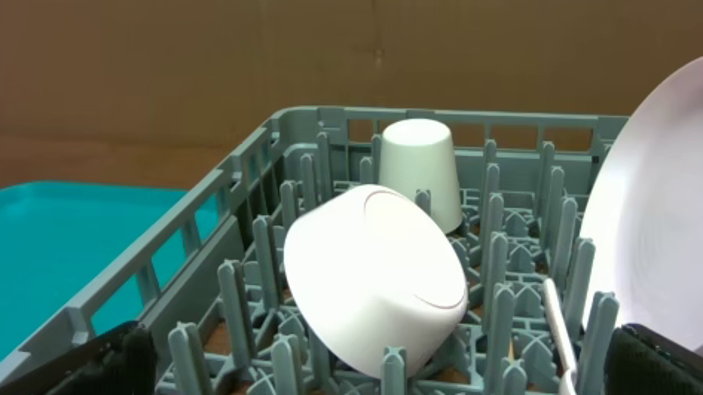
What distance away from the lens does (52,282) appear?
0.44 meters

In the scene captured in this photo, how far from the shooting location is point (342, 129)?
0.52 metres

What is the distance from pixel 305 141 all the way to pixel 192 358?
31.8 cm

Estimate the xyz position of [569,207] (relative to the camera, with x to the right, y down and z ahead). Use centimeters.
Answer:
(15.8, 0.7, 33.9)

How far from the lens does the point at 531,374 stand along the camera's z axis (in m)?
0.30

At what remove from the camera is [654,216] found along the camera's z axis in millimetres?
304

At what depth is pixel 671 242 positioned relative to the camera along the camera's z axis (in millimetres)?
278

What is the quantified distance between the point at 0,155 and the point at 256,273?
0.56 m

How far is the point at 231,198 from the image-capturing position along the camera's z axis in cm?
40.2

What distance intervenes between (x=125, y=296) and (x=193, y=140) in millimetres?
342

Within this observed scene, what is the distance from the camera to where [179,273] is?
334 mm

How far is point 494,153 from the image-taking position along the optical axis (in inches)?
18.22

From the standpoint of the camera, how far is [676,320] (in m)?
0.24

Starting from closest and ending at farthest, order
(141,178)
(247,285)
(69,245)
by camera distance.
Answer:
1. (247,285)
2. (69,245)
3. (141,178)

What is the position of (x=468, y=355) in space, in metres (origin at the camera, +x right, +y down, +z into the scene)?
(0.078, 0.104, 0.319)

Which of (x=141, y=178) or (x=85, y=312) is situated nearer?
(x=85, y=312)

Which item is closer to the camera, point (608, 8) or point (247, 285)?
point (247, 285)

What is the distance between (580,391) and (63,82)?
769 millimetres

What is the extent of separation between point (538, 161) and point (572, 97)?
12.5 centimetres

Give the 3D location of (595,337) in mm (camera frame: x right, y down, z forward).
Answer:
(130, 75, 253)

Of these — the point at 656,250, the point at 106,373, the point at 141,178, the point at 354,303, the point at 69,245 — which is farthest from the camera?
the point at 141,178

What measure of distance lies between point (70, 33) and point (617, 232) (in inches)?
28.57

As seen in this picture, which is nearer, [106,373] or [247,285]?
[106,373]
